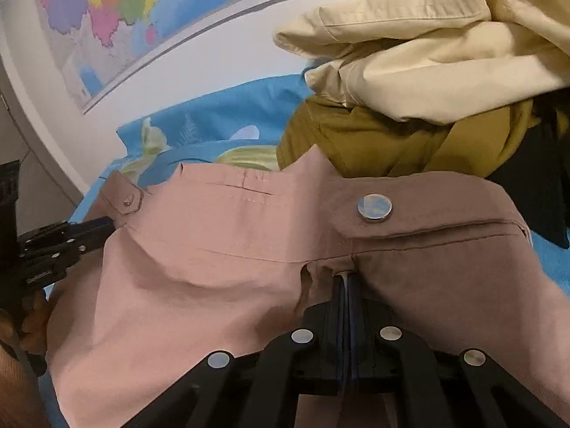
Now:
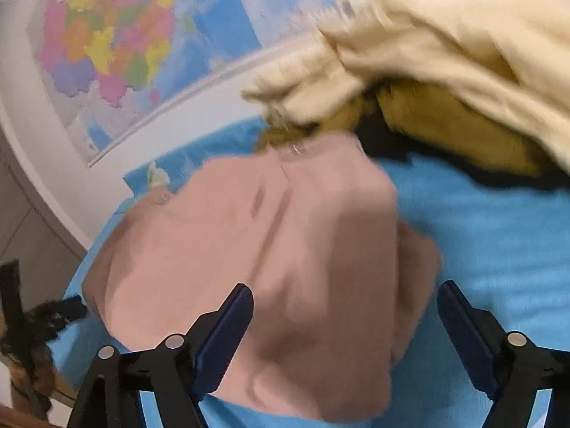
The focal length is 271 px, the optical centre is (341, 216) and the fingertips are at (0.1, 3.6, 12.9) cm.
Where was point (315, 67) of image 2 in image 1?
[449, 13]
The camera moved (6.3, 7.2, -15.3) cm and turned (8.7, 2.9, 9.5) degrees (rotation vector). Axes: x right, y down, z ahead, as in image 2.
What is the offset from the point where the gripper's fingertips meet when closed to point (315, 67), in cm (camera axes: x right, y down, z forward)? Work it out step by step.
Same point in image 1: (449, 13)
Lens distortion: too large to triangulate
Depth ≈ 26.7 cm
Right of the camera ≈ -3.0 cm
Down from the camera ≈ -16.5 cm
From the fingertips = (right, down, depth) - fingertips = (-3.0, -16.5, 26.7) - (0.1, 3.6, 12.9) = (-3.1, -20.1, 13.8) cm
Is that point where the fingertips would close? no
